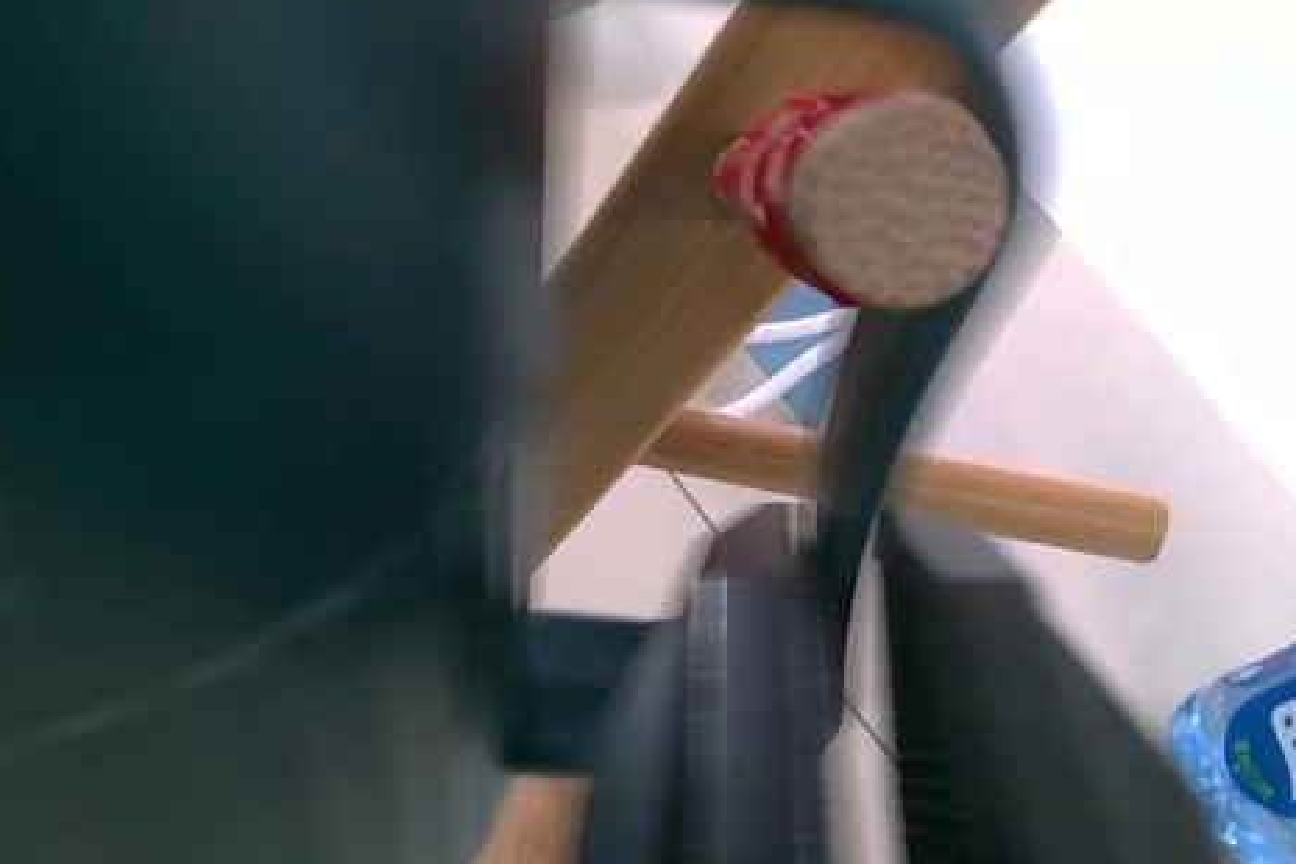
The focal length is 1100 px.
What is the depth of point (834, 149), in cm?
6.6
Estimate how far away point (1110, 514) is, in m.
0.137
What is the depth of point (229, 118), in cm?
5.7
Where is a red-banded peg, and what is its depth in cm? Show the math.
Position in the image: (893, 202)
Edge pixels: (862, 93), (862, 307)
Size in the image = 307 − 93 = 214 px
Real size ≈ 1.3 cm
Distance = focal length × real size ÷ size in the image = 1100 × 1.3 ÷ 214 = 6.7 cm
